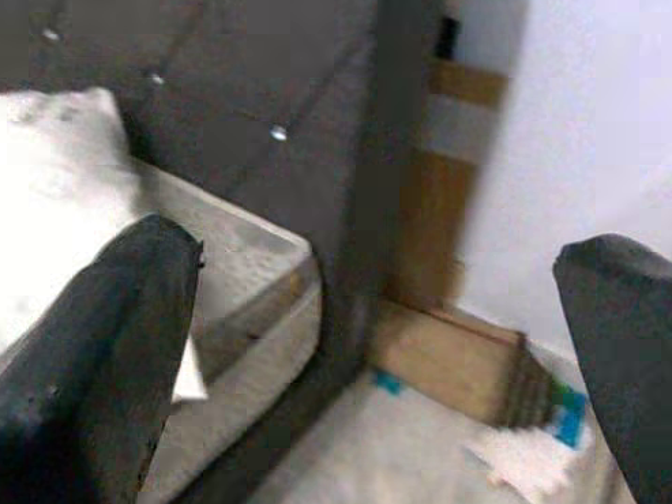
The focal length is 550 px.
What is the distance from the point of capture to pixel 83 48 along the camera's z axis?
0.951m

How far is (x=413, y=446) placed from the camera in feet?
3.386

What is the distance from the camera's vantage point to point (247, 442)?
31.89 inches

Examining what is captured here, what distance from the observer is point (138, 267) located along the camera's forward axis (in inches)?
2.95

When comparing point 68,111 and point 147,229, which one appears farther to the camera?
point 68,111

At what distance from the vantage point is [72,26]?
0.943 m

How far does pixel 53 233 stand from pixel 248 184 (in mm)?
378

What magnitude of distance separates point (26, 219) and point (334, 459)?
663 millimetres

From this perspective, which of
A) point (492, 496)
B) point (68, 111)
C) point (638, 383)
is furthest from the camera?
point (492, 496)

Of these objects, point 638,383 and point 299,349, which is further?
point 299,349

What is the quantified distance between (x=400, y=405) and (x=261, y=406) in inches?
15.69

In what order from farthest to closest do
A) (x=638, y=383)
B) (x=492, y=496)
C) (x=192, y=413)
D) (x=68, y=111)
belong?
(x=492, y=496) → (x=68, y=111) → (x=192, y=413) → (x=638, y=383)

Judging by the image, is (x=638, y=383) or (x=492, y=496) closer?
(x=638, y=383)

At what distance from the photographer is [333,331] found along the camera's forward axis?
92.0cm

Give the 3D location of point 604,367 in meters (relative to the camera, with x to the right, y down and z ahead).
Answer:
(0.043, 0.019, 0.090)

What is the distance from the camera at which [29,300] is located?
1.623 feet

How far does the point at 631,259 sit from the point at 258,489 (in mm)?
934

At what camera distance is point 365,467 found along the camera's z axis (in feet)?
3.214

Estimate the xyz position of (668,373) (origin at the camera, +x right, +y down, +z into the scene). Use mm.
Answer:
(43, 16, 72)

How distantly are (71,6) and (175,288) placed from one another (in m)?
1.033

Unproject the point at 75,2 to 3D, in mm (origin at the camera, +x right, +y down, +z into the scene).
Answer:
(-442, -425, 915)

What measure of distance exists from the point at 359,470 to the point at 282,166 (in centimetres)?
53.9

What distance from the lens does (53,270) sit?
511 mm
